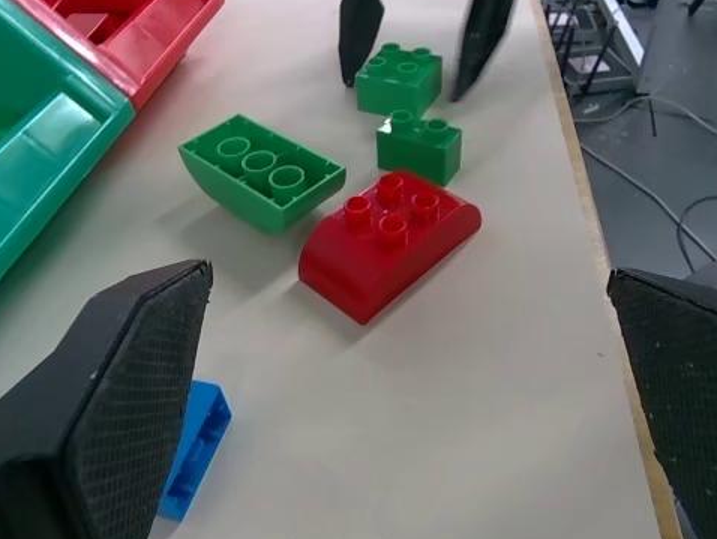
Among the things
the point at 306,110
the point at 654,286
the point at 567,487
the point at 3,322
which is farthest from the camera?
the point at 306,110

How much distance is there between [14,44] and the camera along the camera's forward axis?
0.752 feet

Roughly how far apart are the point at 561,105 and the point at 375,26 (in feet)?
0.34

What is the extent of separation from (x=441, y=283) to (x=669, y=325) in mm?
120

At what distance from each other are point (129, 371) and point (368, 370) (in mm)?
117

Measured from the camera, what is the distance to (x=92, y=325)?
0.07 m

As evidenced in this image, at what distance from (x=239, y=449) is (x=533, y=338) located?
94 millimetres

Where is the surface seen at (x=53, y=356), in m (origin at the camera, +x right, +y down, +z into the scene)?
(-0.035, 0.010, 0.068)

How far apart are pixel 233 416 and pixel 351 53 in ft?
0.64

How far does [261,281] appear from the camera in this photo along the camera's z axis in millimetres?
212

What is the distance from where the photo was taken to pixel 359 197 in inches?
7.90

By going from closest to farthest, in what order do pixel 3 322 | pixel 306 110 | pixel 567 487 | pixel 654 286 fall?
pixel 654 286 < pixel 567 487 < pixel 3 322 < pixel 306 110

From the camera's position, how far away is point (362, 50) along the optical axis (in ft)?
0.97

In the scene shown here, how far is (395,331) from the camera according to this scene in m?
0.19

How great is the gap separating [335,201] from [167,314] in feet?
0.53

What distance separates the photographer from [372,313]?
0.635 ft

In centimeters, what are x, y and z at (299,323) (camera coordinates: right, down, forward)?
(-2.0, 1.8, 19.7)

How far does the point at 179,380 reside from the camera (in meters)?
0.09

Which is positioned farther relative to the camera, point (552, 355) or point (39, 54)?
point (39, 54)

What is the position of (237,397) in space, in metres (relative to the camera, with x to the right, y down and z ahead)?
(-0.036, 0.038, 0.178)

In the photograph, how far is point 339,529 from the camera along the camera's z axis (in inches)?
5.80

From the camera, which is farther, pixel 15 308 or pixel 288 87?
pixel 288 87

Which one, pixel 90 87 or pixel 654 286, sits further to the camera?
pixel 90 87
